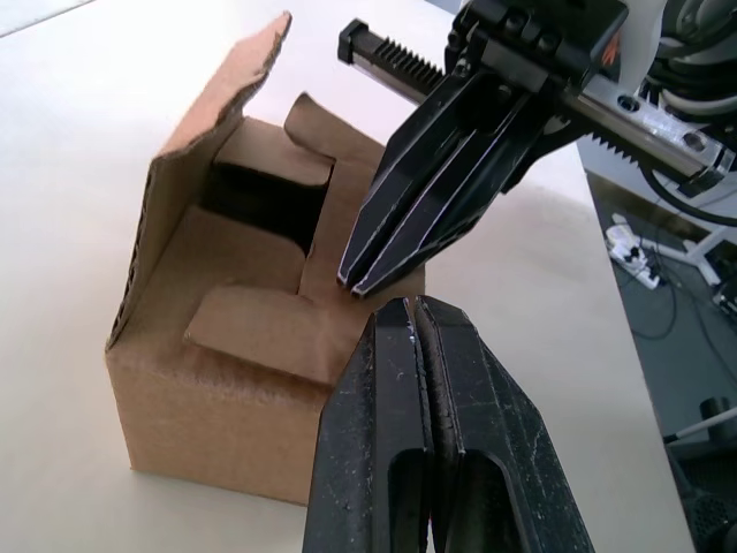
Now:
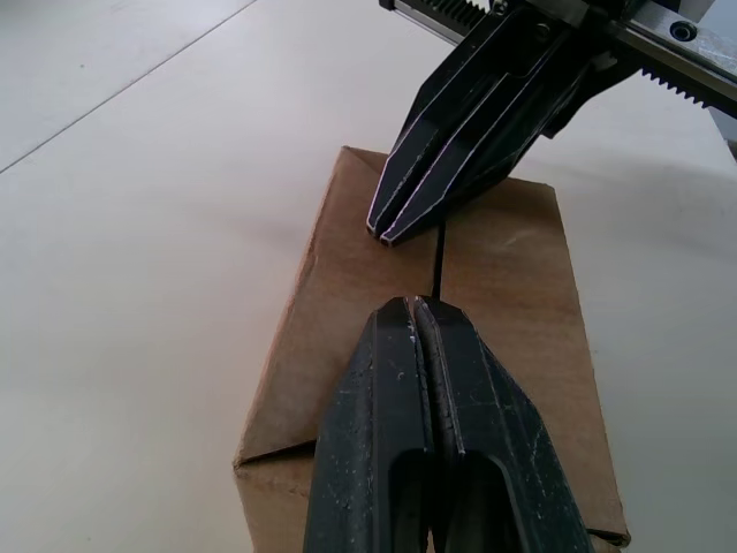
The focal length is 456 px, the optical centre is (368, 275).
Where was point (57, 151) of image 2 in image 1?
out of view
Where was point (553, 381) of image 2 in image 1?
hidden
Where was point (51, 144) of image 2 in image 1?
out of view
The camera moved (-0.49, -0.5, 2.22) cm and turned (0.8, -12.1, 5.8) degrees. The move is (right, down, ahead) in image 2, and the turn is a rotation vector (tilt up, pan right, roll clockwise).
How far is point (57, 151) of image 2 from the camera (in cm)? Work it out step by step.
Match in image 1: out of view, so can't triangulate
Estimated depth ≈ 24.0 cm
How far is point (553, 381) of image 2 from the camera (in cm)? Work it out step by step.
Match in image 1: hidden, so can't triangulate
Estimated depth ≈ 10.0 cm
